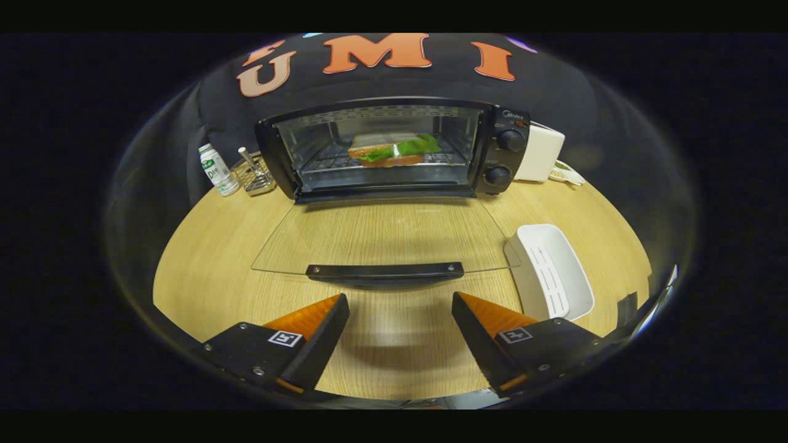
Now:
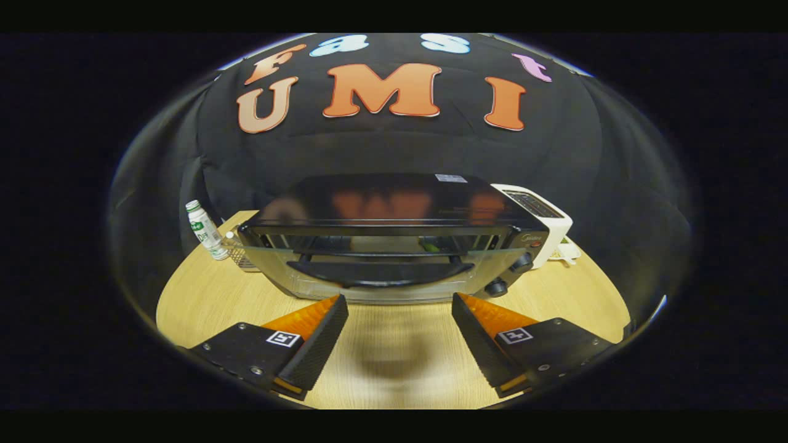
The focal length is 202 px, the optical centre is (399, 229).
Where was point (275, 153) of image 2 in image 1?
[278, 110]
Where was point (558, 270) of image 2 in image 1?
[565, 190]
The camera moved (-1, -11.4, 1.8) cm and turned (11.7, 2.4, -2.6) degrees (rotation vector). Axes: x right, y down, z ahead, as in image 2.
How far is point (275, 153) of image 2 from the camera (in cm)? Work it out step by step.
Same point in image 1: (278, 110)
Lens distortion: too large to triangulate
Depth ≈ 63.4 cm
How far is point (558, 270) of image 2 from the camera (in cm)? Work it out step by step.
Same point in image 1: (565, 190)
Lens distortion: too large to triangulate
Depth ≈ 37.3 cm
